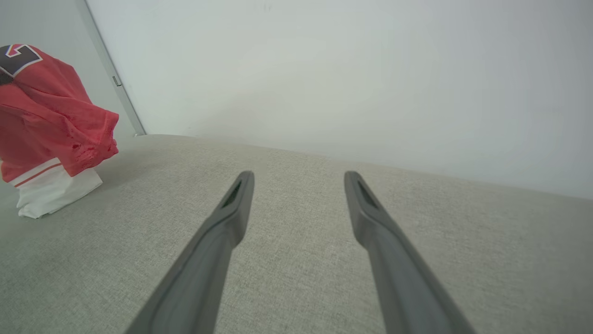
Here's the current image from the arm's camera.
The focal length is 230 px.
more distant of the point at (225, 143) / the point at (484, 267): The point at (225, 143).
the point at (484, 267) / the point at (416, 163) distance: 35.3 cm.
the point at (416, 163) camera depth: 52.3 cm.
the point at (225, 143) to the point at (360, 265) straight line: 39.3 cm.
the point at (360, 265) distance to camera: 21.4 cm.
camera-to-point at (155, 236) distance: 26.5 cm.
